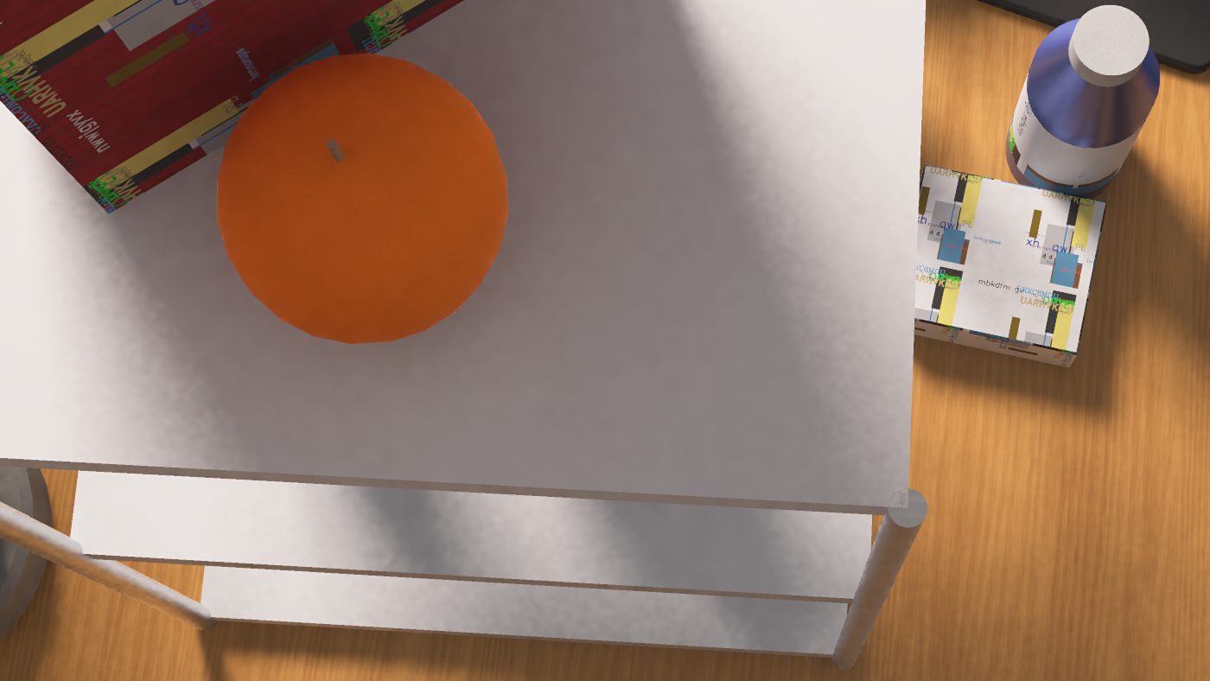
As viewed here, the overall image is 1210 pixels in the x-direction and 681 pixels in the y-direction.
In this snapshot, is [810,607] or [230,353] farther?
[810,607]

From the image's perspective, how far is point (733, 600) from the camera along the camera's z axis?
96.5cm

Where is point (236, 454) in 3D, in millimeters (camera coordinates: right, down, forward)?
(-99, 30, 595)

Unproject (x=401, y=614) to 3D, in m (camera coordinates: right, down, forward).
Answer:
(-0.089, 0.120, 0.973)

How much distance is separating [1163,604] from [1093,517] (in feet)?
0.157

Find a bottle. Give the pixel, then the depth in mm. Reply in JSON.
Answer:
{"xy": [1083, 103], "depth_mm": 908}

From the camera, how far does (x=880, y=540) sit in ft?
2.041

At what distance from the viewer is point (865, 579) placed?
2.301ft

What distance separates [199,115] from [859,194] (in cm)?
17.8

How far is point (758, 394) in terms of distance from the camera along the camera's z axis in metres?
0.590

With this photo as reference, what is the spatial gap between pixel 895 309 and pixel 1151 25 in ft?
1.583

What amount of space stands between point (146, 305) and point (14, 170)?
56mm

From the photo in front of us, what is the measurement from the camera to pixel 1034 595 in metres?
0.972

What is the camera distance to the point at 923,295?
3.212ft

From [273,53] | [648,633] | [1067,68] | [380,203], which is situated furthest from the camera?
[648,633]

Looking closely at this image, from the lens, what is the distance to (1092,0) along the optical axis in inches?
40.40

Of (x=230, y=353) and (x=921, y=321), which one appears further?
(x=921, y=321)

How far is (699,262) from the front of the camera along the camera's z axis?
599 mm
